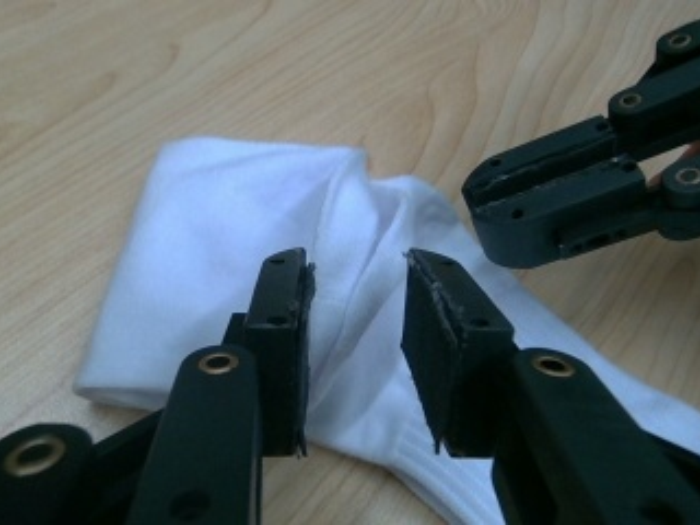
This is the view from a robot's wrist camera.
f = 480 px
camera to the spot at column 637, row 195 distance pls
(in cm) The camera is 11.8 centimeters from the spot at column 637, row 195.
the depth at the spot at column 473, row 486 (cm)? It's roughly 11.2 centimeters from the lens.
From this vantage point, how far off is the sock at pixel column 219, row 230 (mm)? About 112 millimeters.
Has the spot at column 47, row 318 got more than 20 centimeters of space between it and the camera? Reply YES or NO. NO.
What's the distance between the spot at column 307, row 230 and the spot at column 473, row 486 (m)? Estimated: 0.071 meters.
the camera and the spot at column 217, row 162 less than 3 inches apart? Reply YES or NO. NO.
